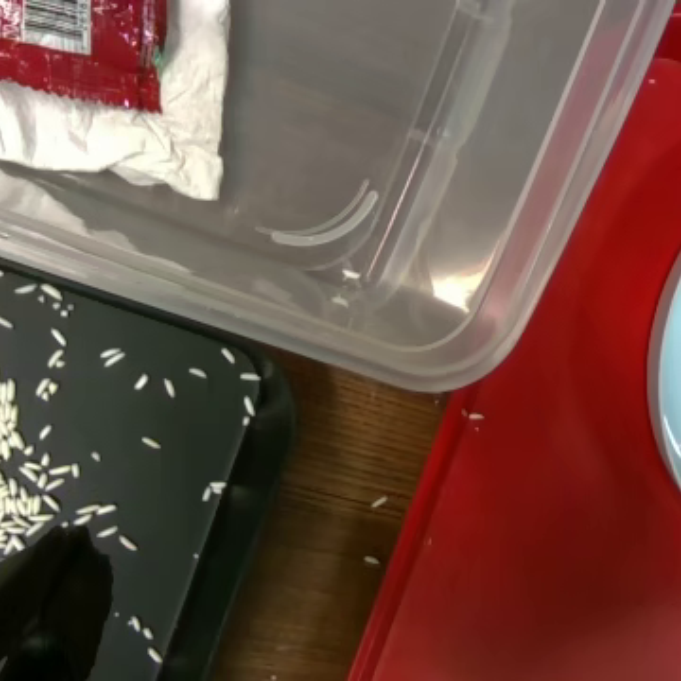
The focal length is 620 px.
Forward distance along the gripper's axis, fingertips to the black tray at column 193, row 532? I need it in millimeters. about 96 mm
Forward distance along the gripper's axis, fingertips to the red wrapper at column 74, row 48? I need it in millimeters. about 121 mm
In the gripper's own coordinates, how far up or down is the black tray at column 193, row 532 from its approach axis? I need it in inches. down: 3.4 in
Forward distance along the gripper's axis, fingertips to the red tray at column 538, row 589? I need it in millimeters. about 116 mm
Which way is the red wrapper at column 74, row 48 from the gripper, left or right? left
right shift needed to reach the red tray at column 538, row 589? yep
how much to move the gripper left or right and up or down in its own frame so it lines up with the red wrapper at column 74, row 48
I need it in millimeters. left: 92 mm, up: 71 mm
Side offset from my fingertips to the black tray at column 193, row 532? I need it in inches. left: 2.9 in
